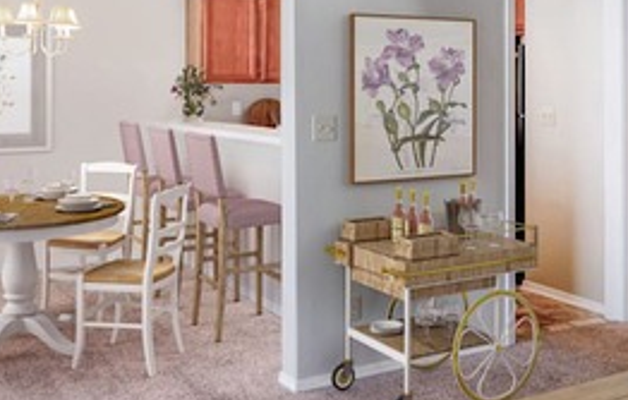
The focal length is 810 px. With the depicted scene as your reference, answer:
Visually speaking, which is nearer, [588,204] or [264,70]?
[588,204]

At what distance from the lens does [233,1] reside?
6.88 meters

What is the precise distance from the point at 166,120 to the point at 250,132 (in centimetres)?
177

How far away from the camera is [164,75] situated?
686 centimetres

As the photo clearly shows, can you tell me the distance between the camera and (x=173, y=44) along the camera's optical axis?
22.4 ft

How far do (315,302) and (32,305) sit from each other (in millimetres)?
1697

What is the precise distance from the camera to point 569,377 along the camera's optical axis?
4.14 meters

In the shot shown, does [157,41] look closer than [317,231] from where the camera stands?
No

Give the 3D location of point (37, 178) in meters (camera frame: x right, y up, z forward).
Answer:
(-2.20, 0.19, 6.47)

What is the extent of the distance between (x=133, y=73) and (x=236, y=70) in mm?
909

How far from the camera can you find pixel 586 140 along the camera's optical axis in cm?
526

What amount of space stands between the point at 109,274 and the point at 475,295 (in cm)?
197

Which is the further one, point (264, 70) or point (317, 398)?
point (264, 70)

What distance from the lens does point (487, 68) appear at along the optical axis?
4.35m

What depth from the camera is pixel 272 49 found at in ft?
24.0

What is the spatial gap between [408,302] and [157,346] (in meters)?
1.71

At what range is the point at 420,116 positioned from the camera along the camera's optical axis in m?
4.15

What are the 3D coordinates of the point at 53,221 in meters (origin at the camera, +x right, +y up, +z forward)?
(-1.33, -0.10, 4.19)

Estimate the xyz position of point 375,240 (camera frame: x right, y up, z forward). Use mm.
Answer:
(294, -183, 3948)

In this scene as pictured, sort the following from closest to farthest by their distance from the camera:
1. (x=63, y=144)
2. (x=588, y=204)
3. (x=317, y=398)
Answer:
(x=317, y=398) < (x=588, y=204) < (x=63, y=144)

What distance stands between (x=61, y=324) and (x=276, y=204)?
1450 millimetres

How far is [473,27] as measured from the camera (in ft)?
13.9

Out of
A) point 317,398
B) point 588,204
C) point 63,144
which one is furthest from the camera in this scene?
point 63,144
